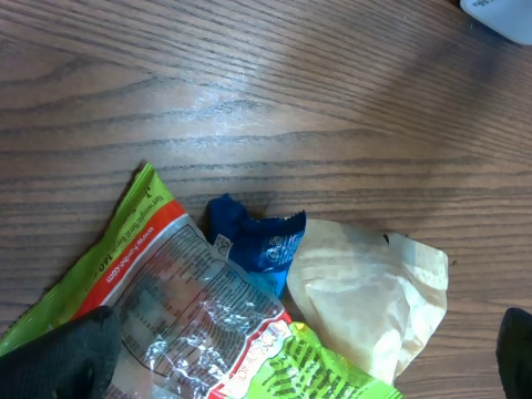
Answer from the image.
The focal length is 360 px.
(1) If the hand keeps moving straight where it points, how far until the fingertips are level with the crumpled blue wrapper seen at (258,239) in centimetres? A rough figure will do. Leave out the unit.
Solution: 8
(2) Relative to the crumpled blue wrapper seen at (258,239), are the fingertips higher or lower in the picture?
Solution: lower
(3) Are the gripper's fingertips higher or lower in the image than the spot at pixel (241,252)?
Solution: lower
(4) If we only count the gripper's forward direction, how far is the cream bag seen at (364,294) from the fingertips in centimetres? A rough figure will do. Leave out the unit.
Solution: 9
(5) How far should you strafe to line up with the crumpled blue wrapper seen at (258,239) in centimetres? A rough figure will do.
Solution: left by 2
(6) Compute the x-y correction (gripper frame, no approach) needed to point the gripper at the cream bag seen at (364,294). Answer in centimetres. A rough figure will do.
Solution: right by 3, down by 7
